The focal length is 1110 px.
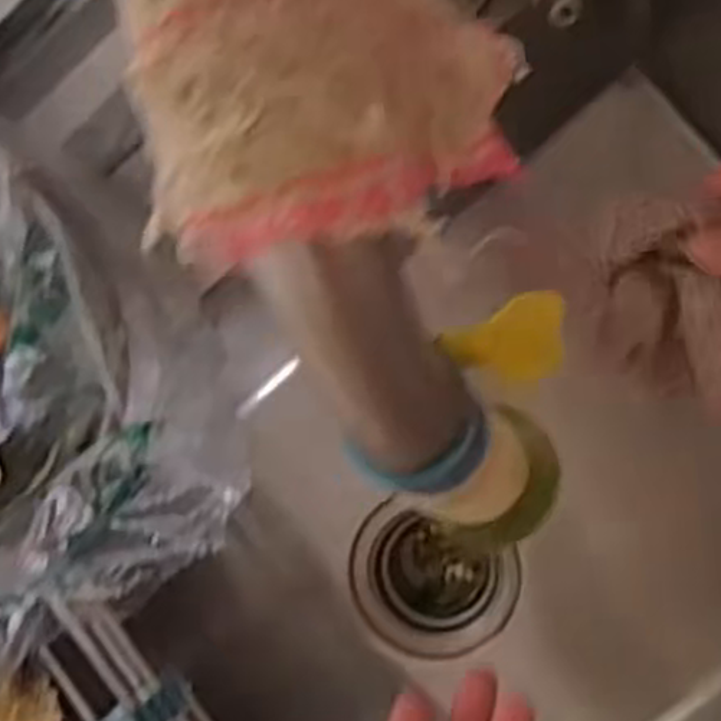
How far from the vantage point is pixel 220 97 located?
0.490 ft

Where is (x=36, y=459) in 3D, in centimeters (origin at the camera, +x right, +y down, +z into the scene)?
(-14.9, 4.6, 51.4)

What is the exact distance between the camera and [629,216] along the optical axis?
1.442 feet

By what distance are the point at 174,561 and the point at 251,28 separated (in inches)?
18.20

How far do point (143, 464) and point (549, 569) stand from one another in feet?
1.388

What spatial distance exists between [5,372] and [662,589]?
1.663 ft

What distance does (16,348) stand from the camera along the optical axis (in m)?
0.504

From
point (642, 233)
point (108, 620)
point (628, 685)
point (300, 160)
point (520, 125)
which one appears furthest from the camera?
point (628, 685)

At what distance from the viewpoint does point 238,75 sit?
148mm

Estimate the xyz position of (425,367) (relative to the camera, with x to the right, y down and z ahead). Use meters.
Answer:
(0.012, 0.001, 0.201)

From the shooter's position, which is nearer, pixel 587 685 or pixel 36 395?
pixel 36 395

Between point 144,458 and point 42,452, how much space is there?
5.9 cm

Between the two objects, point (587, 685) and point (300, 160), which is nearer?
point (300, 160)

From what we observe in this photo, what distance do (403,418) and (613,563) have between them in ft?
2.122

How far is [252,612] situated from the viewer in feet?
2.922

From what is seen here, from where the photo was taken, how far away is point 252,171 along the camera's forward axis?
0.490 feet

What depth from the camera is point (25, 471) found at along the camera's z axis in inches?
20.22

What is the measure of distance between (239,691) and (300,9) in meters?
0.820

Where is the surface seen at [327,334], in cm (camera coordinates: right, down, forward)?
(-0.5, -0.4, 18.0)

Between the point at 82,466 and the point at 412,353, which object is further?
the point at 82,466

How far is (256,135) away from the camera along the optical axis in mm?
149

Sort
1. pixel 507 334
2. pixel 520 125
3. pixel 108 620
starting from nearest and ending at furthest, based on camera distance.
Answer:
1. pixel 507 334
2. pixel 108 620
3. pixel 520 125

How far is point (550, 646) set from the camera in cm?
82.4
